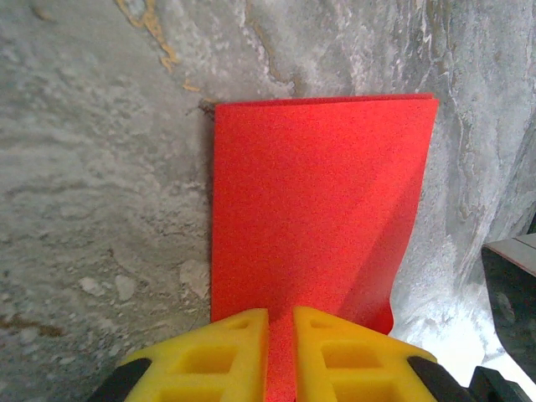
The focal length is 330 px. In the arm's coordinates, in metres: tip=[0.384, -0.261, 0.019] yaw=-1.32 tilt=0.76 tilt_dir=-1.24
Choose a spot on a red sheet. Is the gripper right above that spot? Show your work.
Red sheet: pixel (319, 176)
Spot straight below the gripper: (271, 321)
Offset right in the picture ≈ 0.015 m
Offset up in the picture ≈ 0.041 m
Picture right, in the arm's axes = (cos(yaw), sin(yaw)) = (cos(-1.32), sin(-1.32)) = (0.248, -0.969)
Picture up, in the arm's axes = (-sin(yaw), cos(yaw)) = (0.969, 0.248)
Move = offset right × picture right + offset up × picture up = 0.015 × (0.248, -0.969) + 0.041 × (0.969, 0.248) = (0.043, -0.004) m
Goal = tip + move = (0.384, -0.261) + (0.043, -0.004) = (0.427, -0.265) m
Length of the move = √(0.043² + (-0.004)²) = 0.043 m
Lined up (within 0.02 m)? 0.043 ≥ 0.02, so no
